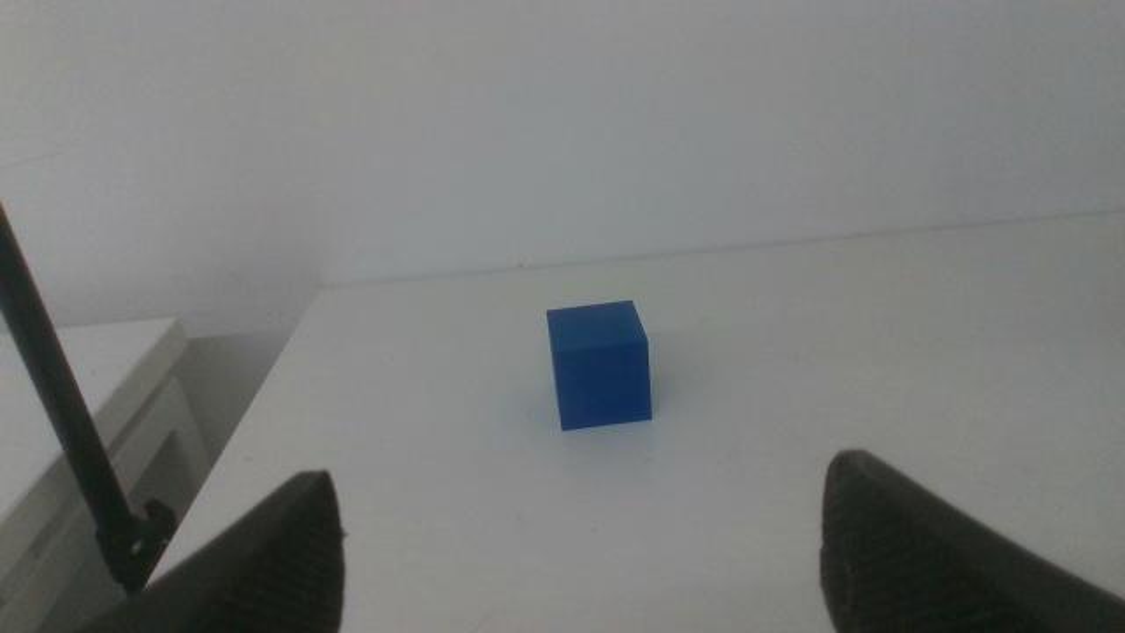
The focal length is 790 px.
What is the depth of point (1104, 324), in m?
0.48
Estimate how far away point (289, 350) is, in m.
0.56
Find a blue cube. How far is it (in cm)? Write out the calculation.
Position in the image: (600, 364)
Edges: (594, 304), (608, 424)
Size in the image = √((608 - 594)² + (424 - 304)²) = 121 px
Real size ≈ 6.8 cm
Depth = focal length × real size / size in the image = 790 × 6.8 / 121 = 44.4 cm
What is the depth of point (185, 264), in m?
0.63
